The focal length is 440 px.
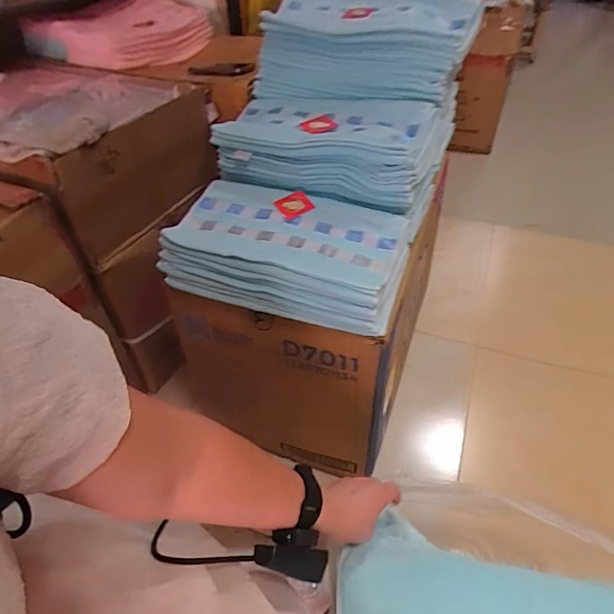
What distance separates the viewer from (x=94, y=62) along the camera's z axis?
3.474 feet

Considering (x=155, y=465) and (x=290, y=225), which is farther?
(x=290, y=225)

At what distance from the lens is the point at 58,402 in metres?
0.226

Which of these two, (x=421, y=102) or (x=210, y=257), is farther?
(x=421, y=102)

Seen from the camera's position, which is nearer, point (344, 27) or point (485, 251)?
point (344, 27)

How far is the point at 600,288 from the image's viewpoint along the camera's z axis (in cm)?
122.8

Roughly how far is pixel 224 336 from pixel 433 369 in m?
0.596

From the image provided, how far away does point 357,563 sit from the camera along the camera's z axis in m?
0.511

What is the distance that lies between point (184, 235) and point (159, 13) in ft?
2.915

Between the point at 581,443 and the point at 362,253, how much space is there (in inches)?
26.54

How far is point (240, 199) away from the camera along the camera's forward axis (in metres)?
0.702

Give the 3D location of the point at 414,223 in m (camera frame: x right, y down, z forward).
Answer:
(0.181, -0.141, 0.732)

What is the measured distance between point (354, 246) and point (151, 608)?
1.515 feet

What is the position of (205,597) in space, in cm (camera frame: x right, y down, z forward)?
(-8.2, 23.7, 35.9)

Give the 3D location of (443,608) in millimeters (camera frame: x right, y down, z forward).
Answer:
(131, 290, 421)

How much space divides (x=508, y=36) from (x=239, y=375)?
64.13 inches

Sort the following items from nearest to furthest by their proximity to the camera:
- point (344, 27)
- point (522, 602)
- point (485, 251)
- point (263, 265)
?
point (522, 602) < point (263, 265) < point (344, 27) < point (485, 251)

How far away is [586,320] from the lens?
1.147m

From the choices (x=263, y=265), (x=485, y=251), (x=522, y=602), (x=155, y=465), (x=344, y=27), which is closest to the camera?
(x=155, y=465)

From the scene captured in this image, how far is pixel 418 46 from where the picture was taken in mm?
703

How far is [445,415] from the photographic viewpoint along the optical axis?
3.242 ft

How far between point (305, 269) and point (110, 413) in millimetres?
351

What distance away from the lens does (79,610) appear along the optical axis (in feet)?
1.076
